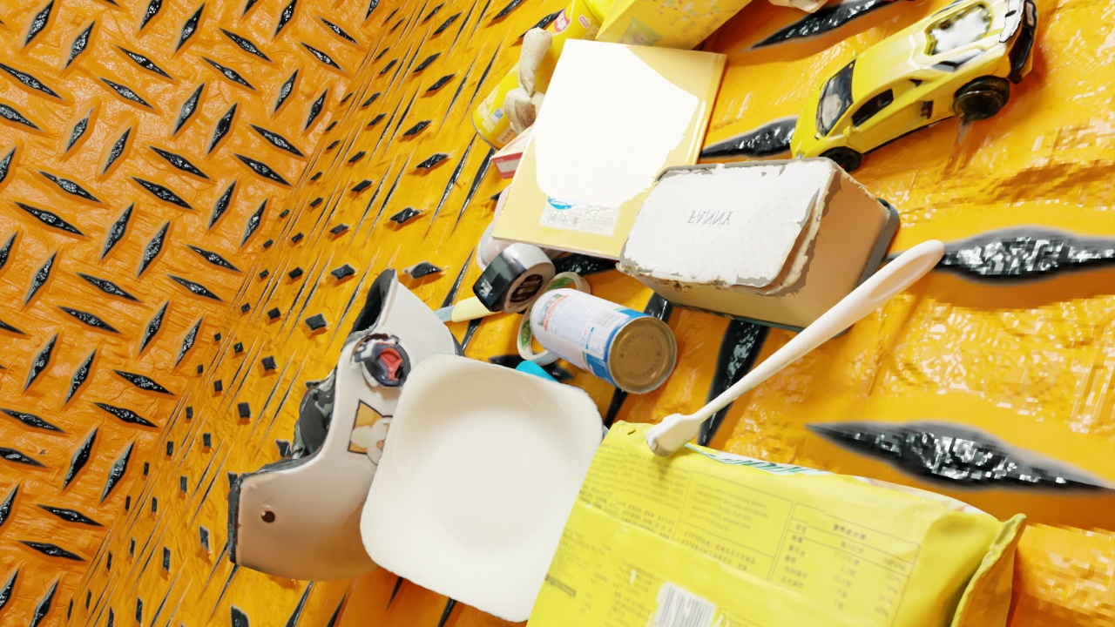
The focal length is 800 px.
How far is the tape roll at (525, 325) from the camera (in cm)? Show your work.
Edges: (572, 271), (529, 360)
Actual span: about 8.5 cm
Span in the image = sqrt((572 - 529)^2 + (360 - 271)^2) = 99 px
Depth = focal length * actual span / span in the image = 800 * 8.5 / 99 = 68.7 cm
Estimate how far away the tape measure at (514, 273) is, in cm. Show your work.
Edges: (543, 250), (486, 308)
Actual span: about 7.3 cm
Span in the image = sqrt((543 - 486)^2 + (308 - 250)^2) = 81 px
Depth = focal length * actual span / span in the image = 800 * 7.3 / 81 = 72.1 cm
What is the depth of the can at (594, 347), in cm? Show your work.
Edges: (535, 302), (672, 370)
Actual span: about 11.2 cm
Span in the image = sqrt((672 - 535)^2 + (370 - 302)^2) = 153 px
Depth = focal length * actual span / span in the image = 800 * 11.2 / 153 = 58.6 cm
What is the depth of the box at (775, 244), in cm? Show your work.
Edges: (641, 206), (882, 260)
Actual span: about 15.1 cm
Span in the image = sqrt((882 - 641)^2 + (260 - 206)^2) = 247 px
Depth = focal length * actual span / span in the image = 800 * 15.1 / 247 = 48.9 cm
